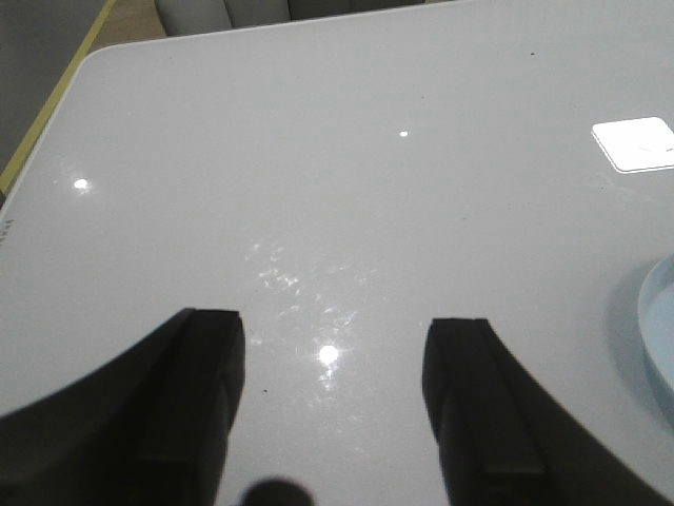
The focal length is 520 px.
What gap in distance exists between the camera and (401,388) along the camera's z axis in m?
0.369

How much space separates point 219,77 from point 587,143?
458 mm

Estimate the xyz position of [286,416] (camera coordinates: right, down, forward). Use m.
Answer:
(-0.036, 0.131, 0.364)

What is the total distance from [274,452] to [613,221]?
13.30 inches

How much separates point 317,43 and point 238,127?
0.203 meters

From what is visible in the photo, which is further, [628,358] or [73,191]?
[73,191]

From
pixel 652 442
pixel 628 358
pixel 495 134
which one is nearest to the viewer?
pixel 652 442

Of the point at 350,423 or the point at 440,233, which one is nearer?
the point at 350,423

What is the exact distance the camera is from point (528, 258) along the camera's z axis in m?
0.434

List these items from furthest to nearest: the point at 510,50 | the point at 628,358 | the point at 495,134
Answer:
1. the point at 510,50
2. the point at 495,134
3. the point at 628,358

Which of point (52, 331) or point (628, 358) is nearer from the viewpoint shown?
point (628, 358)

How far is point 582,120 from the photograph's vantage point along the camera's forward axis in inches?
21.64

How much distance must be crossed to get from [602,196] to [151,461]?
1.582 feet

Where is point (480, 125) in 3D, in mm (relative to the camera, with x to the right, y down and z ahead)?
(155, -112, 563)

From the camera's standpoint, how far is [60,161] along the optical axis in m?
0.601

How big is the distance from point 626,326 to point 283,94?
1.493ft

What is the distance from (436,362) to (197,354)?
1.83 inches

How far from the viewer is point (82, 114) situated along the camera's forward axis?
2.182ft

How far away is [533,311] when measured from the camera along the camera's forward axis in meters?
0.399

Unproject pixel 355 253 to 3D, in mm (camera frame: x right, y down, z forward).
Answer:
(16, 21, 458)

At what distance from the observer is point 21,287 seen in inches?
18.68

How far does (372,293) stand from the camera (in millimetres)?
427

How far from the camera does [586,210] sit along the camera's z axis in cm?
46.3
